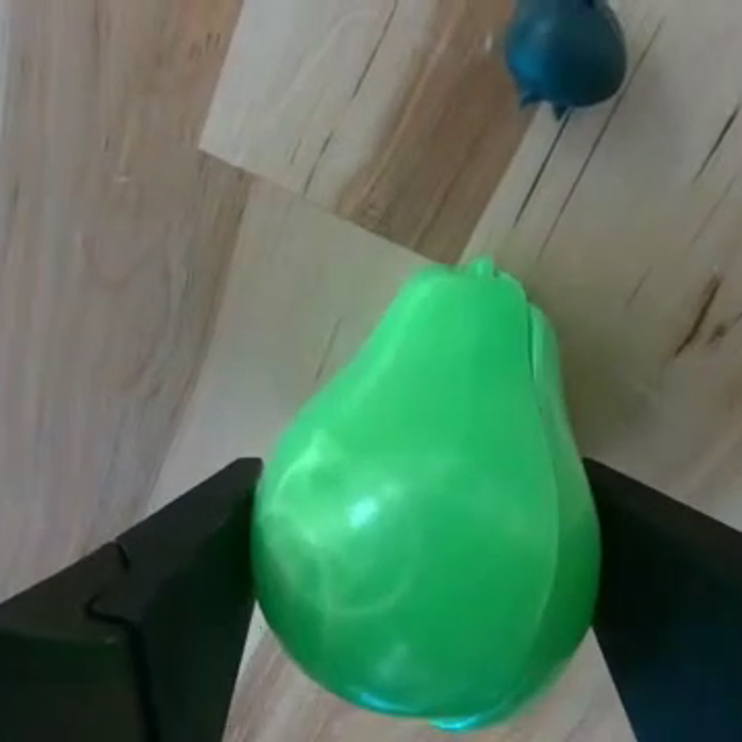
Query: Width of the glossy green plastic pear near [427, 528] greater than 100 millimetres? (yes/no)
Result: no
